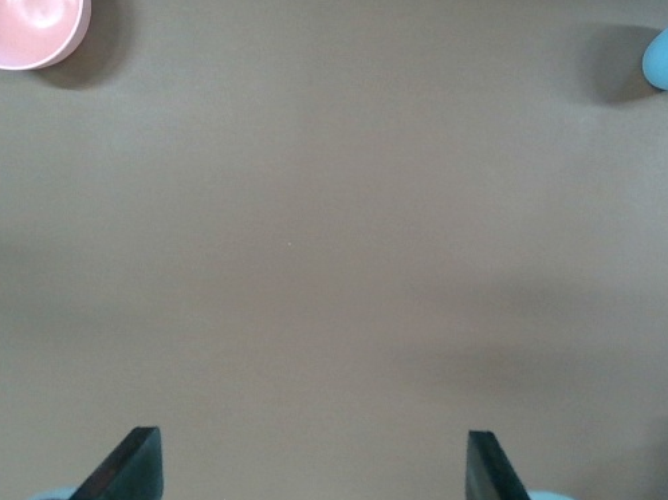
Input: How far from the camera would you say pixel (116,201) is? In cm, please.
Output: 55.1 centimetres
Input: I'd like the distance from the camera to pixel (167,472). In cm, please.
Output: 60.7 centimetres
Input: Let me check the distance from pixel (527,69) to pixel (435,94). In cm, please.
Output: 9.6 centimetres
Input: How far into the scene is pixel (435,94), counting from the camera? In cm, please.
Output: 51.9 centimetres
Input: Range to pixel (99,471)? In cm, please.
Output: 12.4 centimetres
